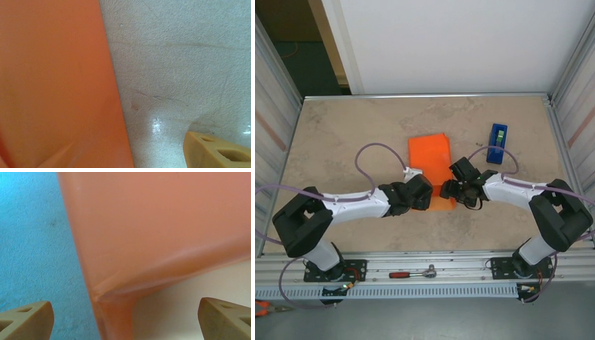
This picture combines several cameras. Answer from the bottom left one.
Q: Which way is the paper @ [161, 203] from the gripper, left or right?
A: right
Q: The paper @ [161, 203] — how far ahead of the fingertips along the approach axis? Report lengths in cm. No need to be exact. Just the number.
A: 7
